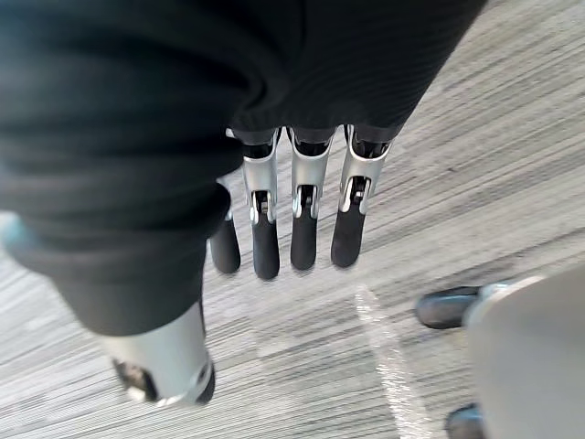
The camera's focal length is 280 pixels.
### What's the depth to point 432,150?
53.1 cm

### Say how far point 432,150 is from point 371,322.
35.6 cm

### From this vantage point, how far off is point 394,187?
54.9 cm

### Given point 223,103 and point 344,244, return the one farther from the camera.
Point 344,244

